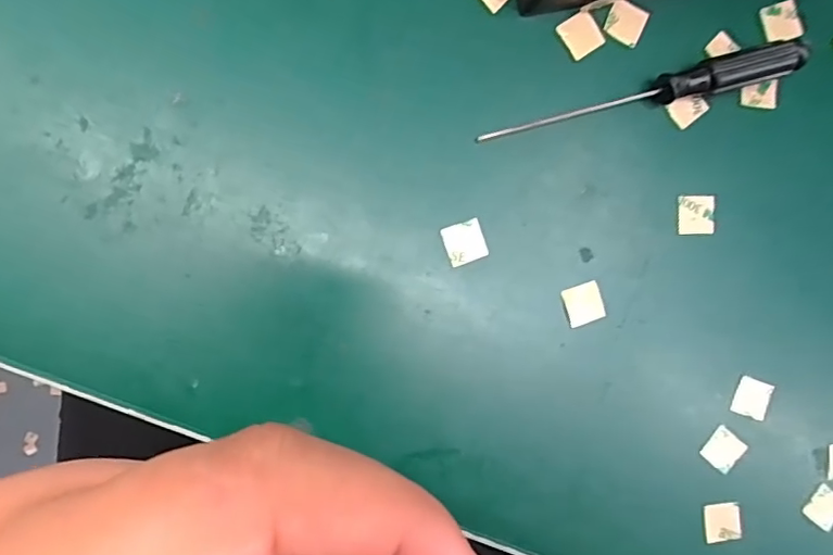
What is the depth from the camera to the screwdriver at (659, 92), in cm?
23.8
